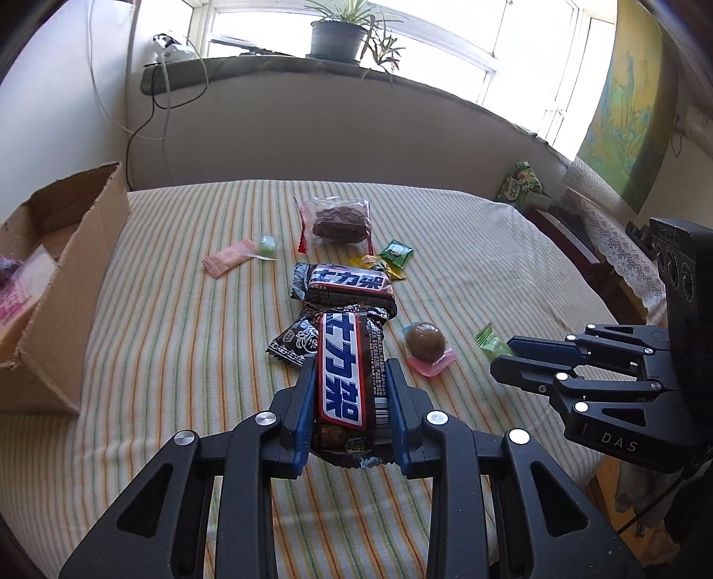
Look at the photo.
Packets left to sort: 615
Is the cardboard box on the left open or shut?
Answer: Open at the top
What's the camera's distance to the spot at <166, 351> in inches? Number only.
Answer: 5.4
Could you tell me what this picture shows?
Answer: Black robot grippers work over a striped tablecloth scattered with wrapped sweets and snacks, with a cardboard box on the left and a bright window behind.
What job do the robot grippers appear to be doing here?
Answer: A gripper is picking up wrapped snacks from a table, perhaps to sort or pack them.
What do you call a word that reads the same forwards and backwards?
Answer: A palindrome
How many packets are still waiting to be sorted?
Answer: 615 packets
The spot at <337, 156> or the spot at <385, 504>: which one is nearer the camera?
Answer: spot at <385, 504>
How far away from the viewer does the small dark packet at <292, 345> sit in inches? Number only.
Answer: 6.2
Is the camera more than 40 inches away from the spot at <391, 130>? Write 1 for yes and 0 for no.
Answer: 0
